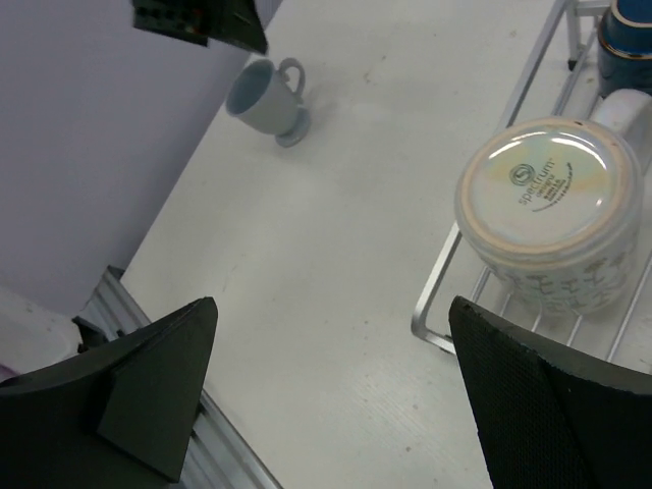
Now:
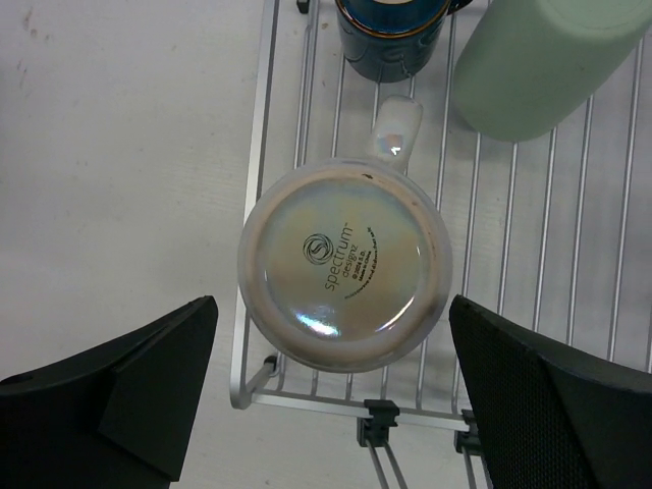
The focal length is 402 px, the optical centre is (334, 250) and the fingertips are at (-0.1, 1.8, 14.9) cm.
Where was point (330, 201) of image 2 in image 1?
[542, 142]
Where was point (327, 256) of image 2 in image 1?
[528, 180]
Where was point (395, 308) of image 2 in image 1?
[575, 222]
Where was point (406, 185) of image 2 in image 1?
[611, 133]
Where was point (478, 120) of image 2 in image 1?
out of view
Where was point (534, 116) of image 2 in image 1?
out of view
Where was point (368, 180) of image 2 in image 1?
[578, 127]
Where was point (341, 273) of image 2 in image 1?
[535, 193]
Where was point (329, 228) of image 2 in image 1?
[535, 161]
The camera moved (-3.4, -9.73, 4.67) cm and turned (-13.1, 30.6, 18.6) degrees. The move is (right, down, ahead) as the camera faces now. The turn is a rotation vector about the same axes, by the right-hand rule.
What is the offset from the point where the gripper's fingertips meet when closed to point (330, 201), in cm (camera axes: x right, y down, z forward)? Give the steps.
In image 1: (542, 142)
Lens distortion: small
With the camera's turn undone = (542, 142) rotated by (13.1, -30.6, -18.6) degrees = (263, 23)
Parallax in y = 23 - 201 = -178 px
Pixels from centre = 23 - 250 = -227 px
Depth = (focal length * move down - pixels from centre * move ahead) / parallax = (402 * (-9.73) - (-227) * 4.67) / (-178) = (-3911.46 - (-1060.09)) / (-178) = -2851.37 / (-178) = 16.0 cm
Right of the camera = (x - centre x) * depth / focal length = (330 - 334) * 16.0 / 402 = -0.2 cm
Down from the camera = (y - centre y) * depth / focal length = (201 - 250) * 16.0 / 402 = -2.0 cm
Offset = (right, down, depth) - fingertips = (-0.2, -2.0, 16.0) - (-0.1, 1.8, 14.9) = (-0.1, -3.8, 1.1) cm
Between the fingers? no
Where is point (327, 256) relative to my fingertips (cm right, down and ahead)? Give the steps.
In image 1: (528, 180)
Lens distortion: small
With the camera's turn undone = (528, 180) rotated by (13.1, -30.6, -18.6) degrees = (262, 65)
Parallax in y = 65 - 256 = -191 px
Pixels from centre = 65 - 250 = -185 px
Depth = (focal length * move down - pixels from centre * move ahead) / parallax = (402 * (-9.73) - (-185) * 4.67) / (-191) = (-3911.46 - (-863.95)) / (-191) = -3047.51 / (-191) = 16.0 cm
Right of the camera = (x - centre x) * depth / focal length = (327 - 334) * 16.0 / 402 = -0.3 cm
Down from the camera = (y - centre y) * depth / focal length = (256 - 250) * 16.0 / 402 = 0.2 cm
Offset = (right, down, depth) - fingertips = (-0.3, 0.2, 16.0) - (-0.1, 1.8, 14.9) = (-0.2, -1.6, 1.1) cm
Between the fingers? no
